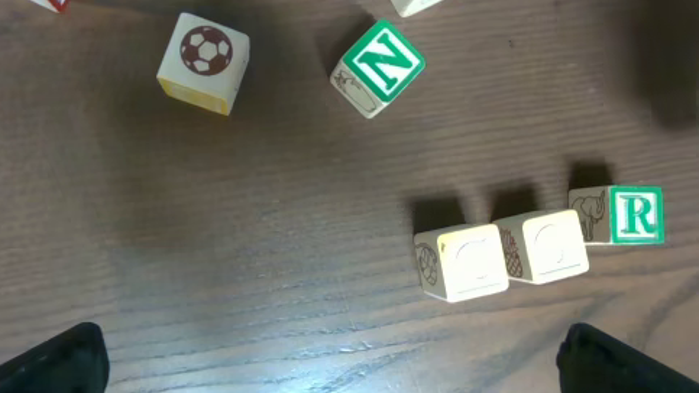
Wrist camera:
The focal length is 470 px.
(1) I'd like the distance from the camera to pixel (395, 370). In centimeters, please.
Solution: 23.0 centimeters
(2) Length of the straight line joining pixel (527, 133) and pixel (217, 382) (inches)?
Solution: 7.8 inches
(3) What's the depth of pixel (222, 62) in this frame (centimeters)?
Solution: 19.1 centimeters
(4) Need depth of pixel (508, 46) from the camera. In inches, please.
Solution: 10.0 inches
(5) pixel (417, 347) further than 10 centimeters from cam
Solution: Yes
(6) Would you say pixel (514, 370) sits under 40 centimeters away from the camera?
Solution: Yes
